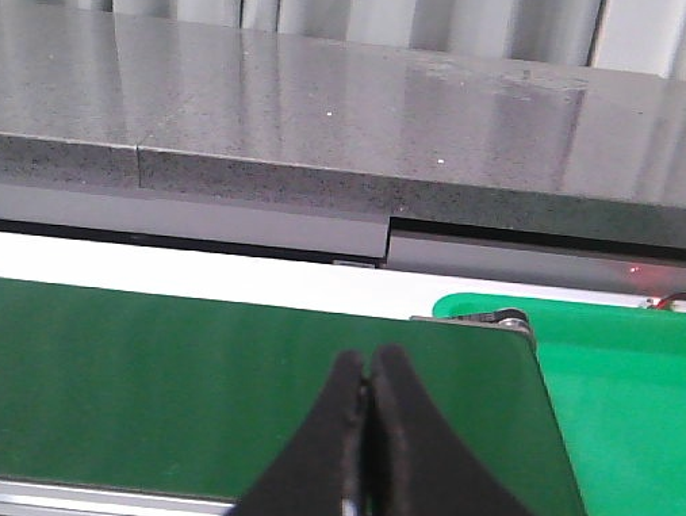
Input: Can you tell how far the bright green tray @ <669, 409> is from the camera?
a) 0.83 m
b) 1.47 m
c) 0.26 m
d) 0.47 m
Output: d
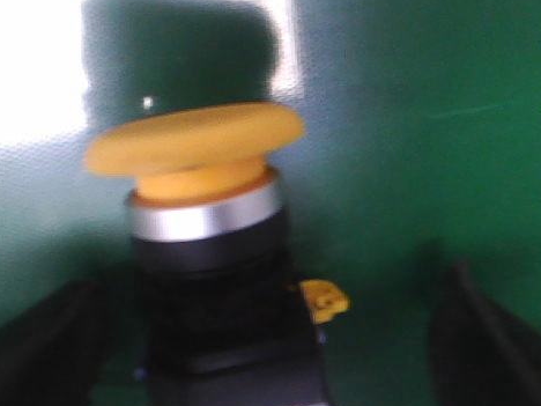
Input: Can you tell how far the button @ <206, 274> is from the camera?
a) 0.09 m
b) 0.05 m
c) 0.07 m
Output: a
